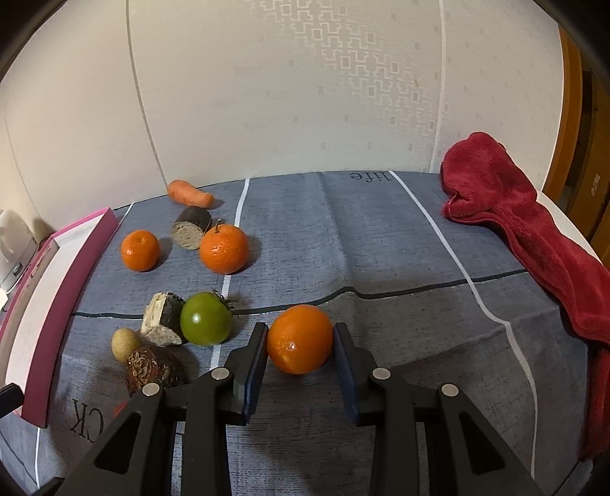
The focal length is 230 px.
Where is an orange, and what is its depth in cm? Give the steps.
Location: (299, 340)
Edges: (267, 339), (332, 339)
Size in pixels = 332 - 267 = 65 px
Physical size ≈ 3.2 cm
Distance from the camera = focal length * physical size / size in pixels = 230 * 3.2 / 65 = 11.3 cm
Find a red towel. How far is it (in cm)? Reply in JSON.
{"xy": [490, 192], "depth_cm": 19.6}
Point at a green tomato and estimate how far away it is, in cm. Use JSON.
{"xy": [206, 321], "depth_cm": 12.2}
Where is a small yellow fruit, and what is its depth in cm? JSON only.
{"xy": [126, 342], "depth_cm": 11.9}
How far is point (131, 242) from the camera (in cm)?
17.5
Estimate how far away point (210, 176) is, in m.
0.293
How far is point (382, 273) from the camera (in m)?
0.169
